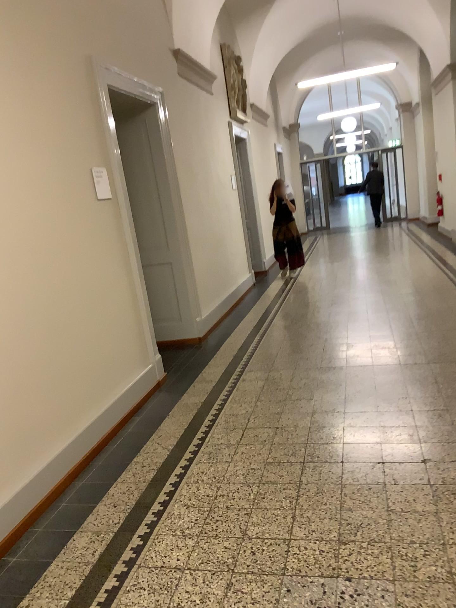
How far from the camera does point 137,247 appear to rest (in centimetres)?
490

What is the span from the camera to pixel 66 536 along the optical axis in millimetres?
2332

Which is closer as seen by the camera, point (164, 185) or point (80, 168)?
point (80, 168)

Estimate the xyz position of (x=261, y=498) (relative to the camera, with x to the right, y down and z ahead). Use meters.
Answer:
(0.15, 0.93, 2.40)

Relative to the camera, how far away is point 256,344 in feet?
15.7

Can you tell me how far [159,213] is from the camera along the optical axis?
493 centimetres

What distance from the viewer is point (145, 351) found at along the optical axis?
4023mm

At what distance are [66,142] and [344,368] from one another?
2554 millimetres

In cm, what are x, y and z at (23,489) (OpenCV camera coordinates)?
(-101, 92, 248)

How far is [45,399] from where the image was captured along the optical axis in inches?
108

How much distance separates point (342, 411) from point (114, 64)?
10.1 ft

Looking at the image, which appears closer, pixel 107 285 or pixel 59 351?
pixel 59 351

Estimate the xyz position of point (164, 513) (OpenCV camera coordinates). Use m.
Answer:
(-0.31, 1.00, 2.40)

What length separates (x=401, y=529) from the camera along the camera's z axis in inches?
81.2

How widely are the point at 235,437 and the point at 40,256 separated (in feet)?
5.07

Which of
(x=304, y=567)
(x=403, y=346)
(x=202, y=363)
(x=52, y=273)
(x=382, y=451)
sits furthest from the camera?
(x=202, y=363)

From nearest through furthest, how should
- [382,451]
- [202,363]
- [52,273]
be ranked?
1. [382,451]
2. [52,273]
3. [202,363]

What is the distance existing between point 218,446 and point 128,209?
6.49 ft

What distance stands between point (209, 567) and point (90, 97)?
3.05 meters

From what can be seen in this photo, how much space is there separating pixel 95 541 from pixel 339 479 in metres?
1.17

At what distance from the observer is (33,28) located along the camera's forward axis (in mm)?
2951

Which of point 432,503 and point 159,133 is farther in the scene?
point 159,133

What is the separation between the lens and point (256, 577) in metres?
1.92
